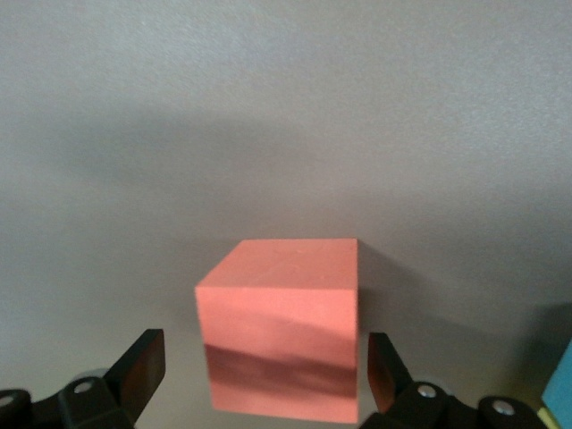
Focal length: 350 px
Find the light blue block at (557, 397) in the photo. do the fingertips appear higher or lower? In the photo, the fingertips appear higher than the light blue block at (557, 397).
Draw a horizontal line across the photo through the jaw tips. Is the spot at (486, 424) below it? Yes.
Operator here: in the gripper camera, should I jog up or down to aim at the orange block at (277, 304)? Up from the camera's view.
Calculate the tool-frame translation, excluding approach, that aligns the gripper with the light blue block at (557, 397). Jog 141 mm to the right and 25 mm down.
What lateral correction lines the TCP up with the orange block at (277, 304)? About 6 mm to the right.
